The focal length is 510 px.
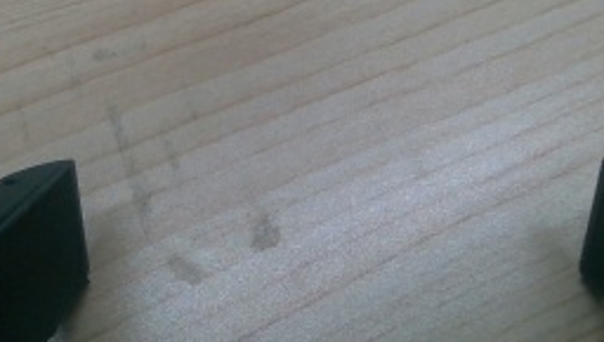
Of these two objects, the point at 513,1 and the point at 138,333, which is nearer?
the point at 138,333

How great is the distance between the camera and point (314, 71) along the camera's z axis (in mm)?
122

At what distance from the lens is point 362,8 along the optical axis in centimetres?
13.0

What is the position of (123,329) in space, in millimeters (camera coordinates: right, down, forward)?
(-35, 31, 99)

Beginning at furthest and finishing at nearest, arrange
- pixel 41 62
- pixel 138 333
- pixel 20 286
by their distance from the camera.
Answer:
pixel 41 62 → pixel 138 333 → pixel 20 286

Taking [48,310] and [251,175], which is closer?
[48,310]

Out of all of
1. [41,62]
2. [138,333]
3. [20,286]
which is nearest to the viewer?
[20,286]

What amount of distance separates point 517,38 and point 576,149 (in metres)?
0.03

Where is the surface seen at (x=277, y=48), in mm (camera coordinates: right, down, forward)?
(-6, -30, 124)

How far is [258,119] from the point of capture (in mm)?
117

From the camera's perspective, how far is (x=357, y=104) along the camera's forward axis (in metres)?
0.12

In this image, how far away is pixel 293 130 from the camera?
0.12 metres

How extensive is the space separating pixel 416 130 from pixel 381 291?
37 mm

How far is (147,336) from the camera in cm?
9.9

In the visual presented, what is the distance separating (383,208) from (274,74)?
0.133ft

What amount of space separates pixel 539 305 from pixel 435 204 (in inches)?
1.09

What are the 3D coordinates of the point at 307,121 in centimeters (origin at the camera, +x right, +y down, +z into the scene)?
(0.1, -1.1, 11.7)

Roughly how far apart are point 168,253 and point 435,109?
0.222 ft

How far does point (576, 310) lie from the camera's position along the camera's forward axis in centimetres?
10.4

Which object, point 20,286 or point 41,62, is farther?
point 41,62

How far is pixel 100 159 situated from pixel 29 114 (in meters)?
0.02

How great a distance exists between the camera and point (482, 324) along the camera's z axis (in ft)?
0.34

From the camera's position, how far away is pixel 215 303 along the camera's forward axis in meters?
0.10
